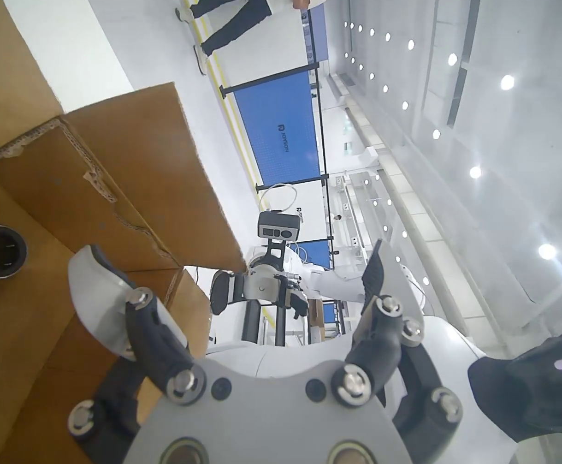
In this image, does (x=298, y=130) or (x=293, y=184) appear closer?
(x=298, y=130)

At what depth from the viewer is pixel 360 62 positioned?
211.66 inches

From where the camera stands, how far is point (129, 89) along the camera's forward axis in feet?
1.467

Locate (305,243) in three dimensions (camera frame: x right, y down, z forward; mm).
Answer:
(454, 216, 4090)

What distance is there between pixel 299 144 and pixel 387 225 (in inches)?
129.01

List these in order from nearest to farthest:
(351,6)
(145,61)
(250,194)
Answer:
(145,61) < (250,194) < (351,6)

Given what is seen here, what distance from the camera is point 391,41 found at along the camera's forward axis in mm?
4313

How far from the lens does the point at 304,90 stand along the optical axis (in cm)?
247.5

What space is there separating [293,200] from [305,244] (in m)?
0.921

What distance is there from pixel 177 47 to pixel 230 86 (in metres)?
0.776

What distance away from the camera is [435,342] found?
1.269 feet

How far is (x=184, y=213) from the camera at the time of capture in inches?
9.46

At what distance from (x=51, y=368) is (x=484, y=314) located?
5.201 metres

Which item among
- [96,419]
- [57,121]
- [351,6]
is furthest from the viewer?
[351,6]

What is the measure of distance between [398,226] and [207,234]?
5.437 m

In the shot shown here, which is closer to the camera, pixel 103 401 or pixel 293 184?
pixel 103 401

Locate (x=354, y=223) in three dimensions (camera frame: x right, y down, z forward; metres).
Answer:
(1.714, -0.187, 5.215)

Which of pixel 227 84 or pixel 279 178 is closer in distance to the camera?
pixel 227 84

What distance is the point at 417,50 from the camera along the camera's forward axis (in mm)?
3801

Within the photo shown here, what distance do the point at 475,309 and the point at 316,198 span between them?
3317mm

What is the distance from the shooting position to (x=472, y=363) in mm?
368

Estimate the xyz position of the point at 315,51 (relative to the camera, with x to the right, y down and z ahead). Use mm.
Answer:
(347, -1819, 2181)

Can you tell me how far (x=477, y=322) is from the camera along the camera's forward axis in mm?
3617
